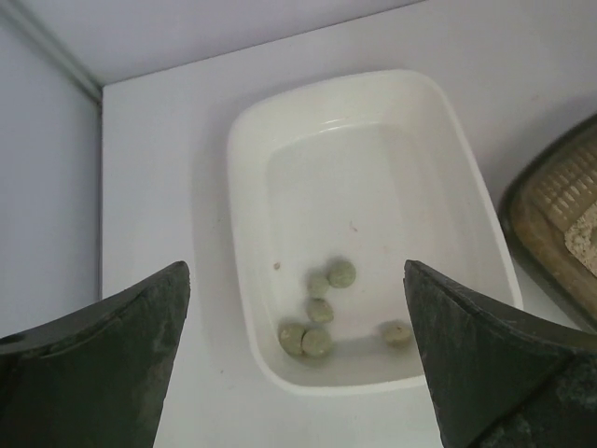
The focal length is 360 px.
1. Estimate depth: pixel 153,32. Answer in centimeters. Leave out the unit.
56.3
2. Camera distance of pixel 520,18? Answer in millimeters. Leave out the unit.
547
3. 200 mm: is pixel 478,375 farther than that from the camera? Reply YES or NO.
NO
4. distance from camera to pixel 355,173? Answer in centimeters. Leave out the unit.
49.7
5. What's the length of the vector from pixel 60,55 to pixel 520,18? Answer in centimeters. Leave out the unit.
71.2
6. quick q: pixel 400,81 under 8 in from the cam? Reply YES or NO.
NO
